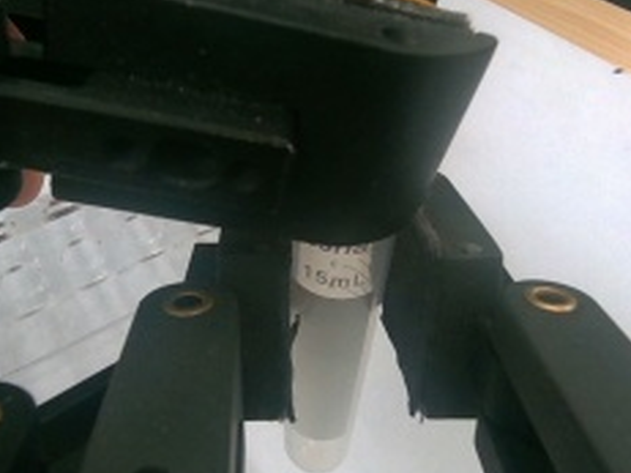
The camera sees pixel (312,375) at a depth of 10 centimetres.
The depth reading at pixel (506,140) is 31 centimetres.
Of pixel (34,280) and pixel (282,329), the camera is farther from pixel (34,280).
